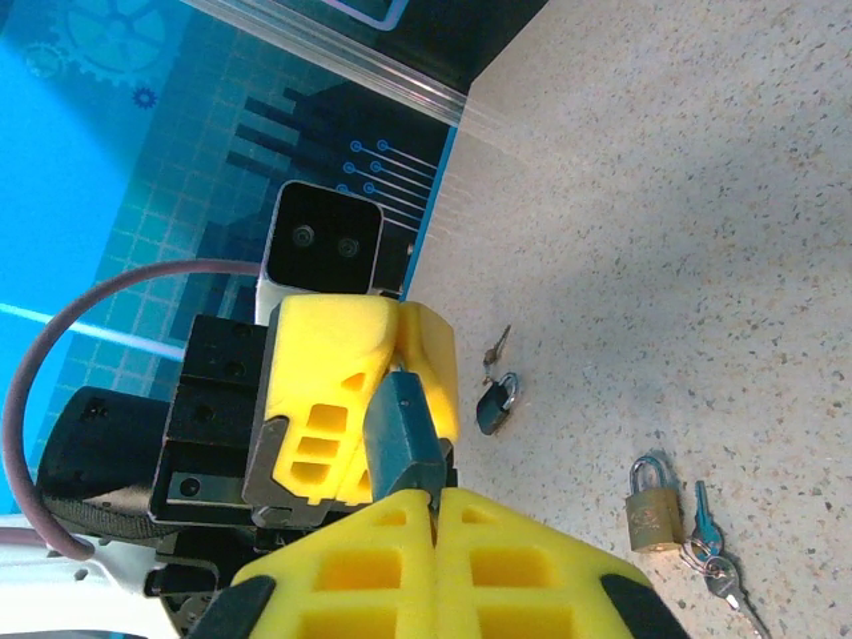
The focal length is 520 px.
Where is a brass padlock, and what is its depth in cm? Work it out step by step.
Pixel: (655, 525)
Endpoints: (646, 455), (658, 550)
Size in the image = sqrt((658 - 646)**2 + (550 - 455)**2) = 96 px
Real size ~ 4.4 cm
Depth = focal length * real size / size in the image = 520 * 4.4 / 96 = 23.8 cm
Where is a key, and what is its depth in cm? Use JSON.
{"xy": [723, 578], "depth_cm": 20.0}
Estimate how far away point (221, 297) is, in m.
0.750
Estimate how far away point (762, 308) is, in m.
0.222
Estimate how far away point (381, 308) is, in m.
0.121
